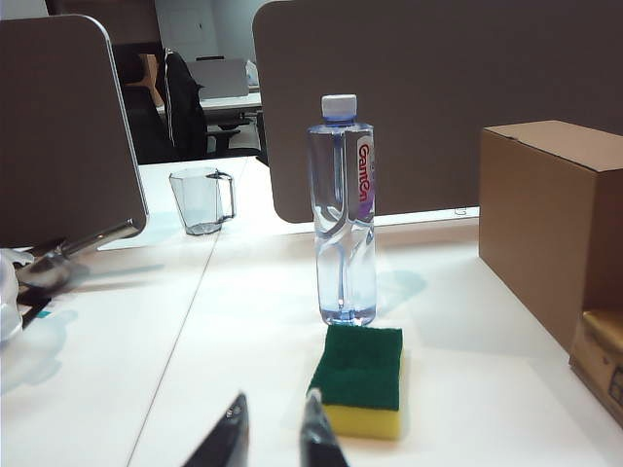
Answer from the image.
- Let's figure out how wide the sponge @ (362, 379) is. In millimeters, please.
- 69 millimeters
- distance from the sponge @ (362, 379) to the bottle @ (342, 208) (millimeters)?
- 155 millimeters
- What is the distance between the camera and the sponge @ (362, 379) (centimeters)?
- 34.8 centimeters
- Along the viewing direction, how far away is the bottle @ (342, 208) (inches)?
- 16.4 inches
